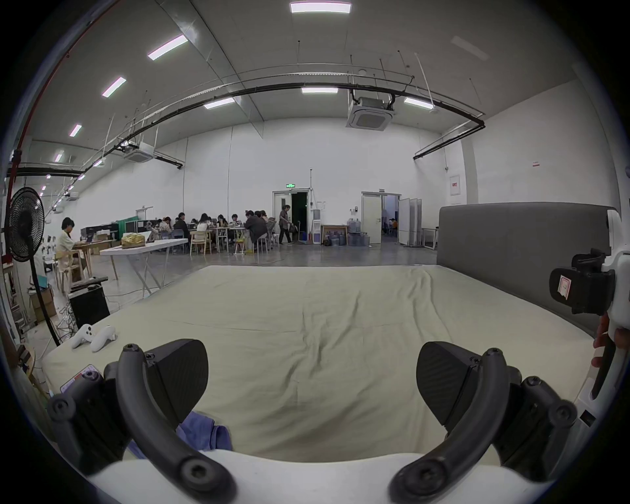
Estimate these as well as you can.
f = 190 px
What's the distance from my viewpoint to point (201,138)? Roughly is fine.
Answer: 22 feet
Work out how far point (169,147) is from the camera's viewpoint. Roughly is fine.
Answer: 22 feet
What distance is point (214,262) from the camera at? Roughly is fine.
Answer: 13 feet
